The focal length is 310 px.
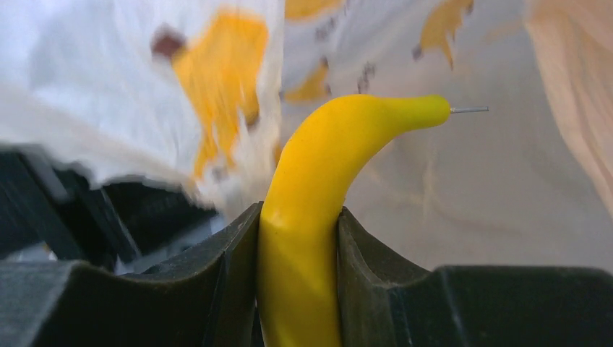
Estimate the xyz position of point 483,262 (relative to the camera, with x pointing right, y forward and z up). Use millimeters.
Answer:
(147, 266, -77)

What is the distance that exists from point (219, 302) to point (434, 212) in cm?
27.0

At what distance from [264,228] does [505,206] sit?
0.241 metres

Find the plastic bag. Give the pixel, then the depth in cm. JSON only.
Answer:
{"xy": [469, 187], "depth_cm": 29.2}

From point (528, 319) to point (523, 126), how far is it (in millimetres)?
309

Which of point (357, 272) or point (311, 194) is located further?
point (311, 194)

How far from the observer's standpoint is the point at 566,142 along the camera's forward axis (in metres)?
0.259

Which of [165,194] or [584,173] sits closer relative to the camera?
[165,194]

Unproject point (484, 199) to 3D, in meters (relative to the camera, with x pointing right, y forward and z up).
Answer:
(0.156, 0.281, -0.024)

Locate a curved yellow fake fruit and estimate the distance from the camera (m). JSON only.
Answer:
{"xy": [325, 159], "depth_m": 0.120}

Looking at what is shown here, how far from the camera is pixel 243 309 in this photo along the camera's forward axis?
0.321ft

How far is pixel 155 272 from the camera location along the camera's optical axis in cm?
6.9

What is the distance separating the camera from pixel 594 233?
231mm

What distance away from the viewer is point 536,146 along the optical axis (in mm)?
270

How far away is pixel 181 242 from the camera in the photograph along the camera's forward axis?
175 millimetres

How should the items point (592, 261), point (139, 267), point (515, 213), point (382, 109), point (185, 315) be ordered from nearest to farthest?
point (185, 315), point (382, 109), point (139, 267), point (592, 261), point (515, 213)

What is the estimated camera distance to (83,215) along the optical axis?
0.148 meters

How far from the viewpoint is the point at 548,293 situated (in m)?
0.031

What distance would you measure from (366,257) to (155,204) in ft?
0.427
